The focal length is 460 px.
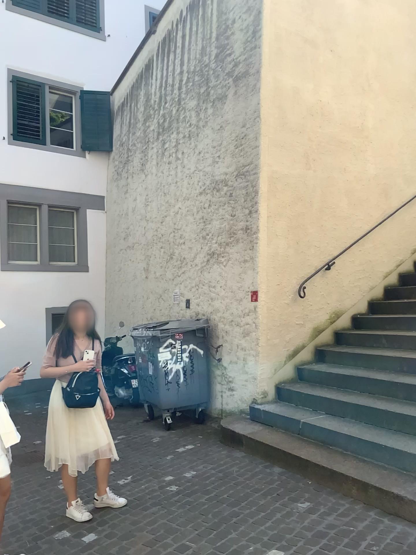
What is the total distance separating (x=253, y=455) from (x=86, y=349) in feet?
6.29

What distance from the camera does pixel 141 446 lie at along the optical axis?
4.98m

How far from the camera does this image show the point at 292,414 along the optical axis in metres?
4.55

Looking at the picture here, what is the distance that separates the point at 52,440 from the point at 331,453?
221cm

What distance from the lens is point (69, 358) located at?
3512 millimetres

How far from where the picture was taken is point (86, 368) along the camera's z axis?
11.8 ft

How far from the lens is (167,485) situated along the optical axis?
3854mm

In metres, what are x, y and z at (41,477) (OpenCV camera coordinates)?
(-1.60, 1.92, 4.42)

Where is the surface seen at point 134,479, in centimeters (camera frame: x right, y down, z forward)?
(-65, 178, 406)

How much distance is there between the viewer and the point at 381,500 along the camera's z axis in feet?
10.4

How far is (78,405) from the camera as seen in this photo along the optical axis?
358 centimetres

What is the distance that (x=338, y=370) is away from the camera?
4.92 meters

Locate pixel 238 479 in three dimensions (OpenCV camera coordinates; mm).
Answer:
(244, 1682, 3834)

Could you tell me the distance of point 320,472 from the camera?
374 cm
